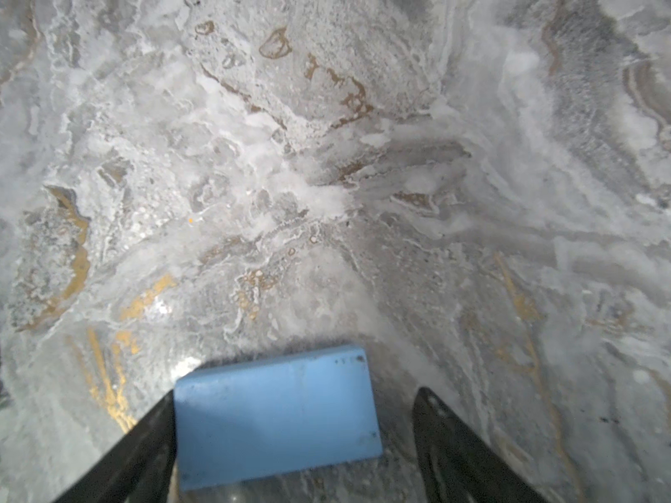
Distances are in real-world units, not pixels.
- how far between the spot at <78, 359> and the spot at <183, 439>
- The vector from the spot at <78, 359> to the spot at <183, 439> has a length of 5.0 cm.
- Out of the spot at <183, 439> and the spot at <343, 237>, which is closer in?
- Depth-wise, of the spot at <183, 439> and the spot at <343, 237>, the nearer is the spot at <183, 439>.
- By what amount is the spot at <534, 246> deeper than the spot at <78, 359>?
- From the viewpoint, the spot at <534, 246> is farther than the spot at <78, 359> by approximately 2.8 cm.
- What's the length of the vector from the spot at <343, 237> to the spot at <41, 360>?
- The Euclidean distance from the spot at <343, 237> to the spot at <41, 360> measures 11.6 cm.
